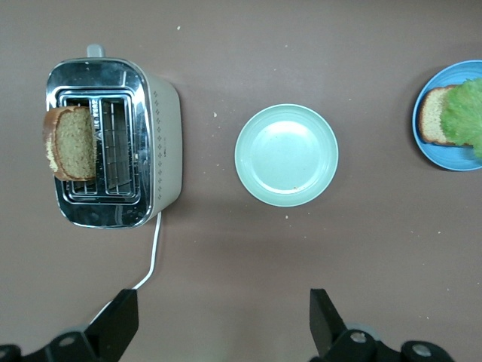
> Determine the 3D coordinates of the toaster in the camera frame, defined as x right, y down, z forward, and express them in inches.
(-6.1, -4.4, 16.1)
